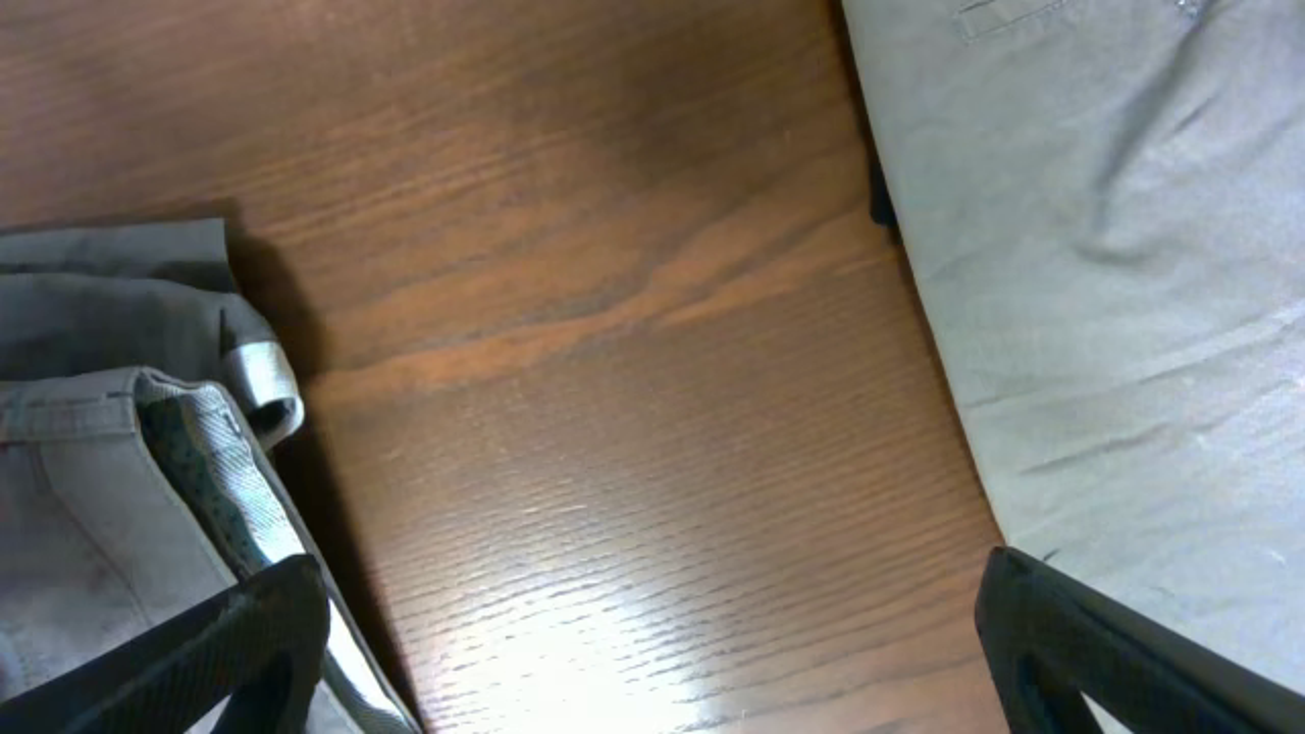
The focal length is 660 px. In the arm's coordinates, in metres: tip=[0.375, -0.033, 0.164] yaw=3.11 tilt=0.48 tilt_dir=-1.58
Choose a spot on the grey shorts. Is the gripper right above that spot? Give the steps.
Grey shorts: pixel (100, 429)
Spot straight below the gripper: (652, 471)
Offset right in the picture ≈ -0.188 m
Offset up in the picture ≈ 0.017 m
Picture right, in the arm's axes = (cos(yaw), sin(yaw)) = (cos(3.11), sin(3.11)) = (-1.000, 0.032)
Picture up, in the arm's axes = (-sin(yaw), cos(yaw)) = (-0.032, -1.000)
Move = offset right × picture right + offset up × picture up = -0.188 × (-1.000, 0.032) + 0.017 × (-0.032, -1.000) = (0.187, -0.023) m
New position = tip + move = (0.375, -0.033) + (0.187, -0.023) = (0.562, -0.056) m
Length of the move = √(0.187² + (-0.023)²) = 0.188 m
Lined up (within 0.02 m)? 0.188 ≥ 0.02, so no
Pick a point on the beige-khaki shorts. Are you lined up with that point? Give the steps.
Beige-khaki shorts: pixel (1122, 245)
Spot straight below the gripper: (652, 471)
Offset right in the picture ≈ 0.161 m
Offset up in the picture ≈ 0.084 m
Picture right, in the arm's axes = (cos(yaw), sin(yaw)) = (cos(3.11), sin(3.11)) = (-1.000, 0.032)
Picture up, in the arm's axes = (-sin(yaw), cos(yaw)) = (-0.032, -1.000)
Move = offset right × picture right + offset up × picture up = 0.161 × (-1.000, 0.032) + 0.084 × (-0.032, -1.000) = (-0.164, -0.079) m
New position = tip + move = (0.375, -0.033) + (-0.164, -0.079) = (0.211, -0.112) m
Length of the move = √((-0.164)² + (-0.079)²) = 0.182 m
Lined up (within 0.02 m)? 0.182 ≥ 0.02, so no
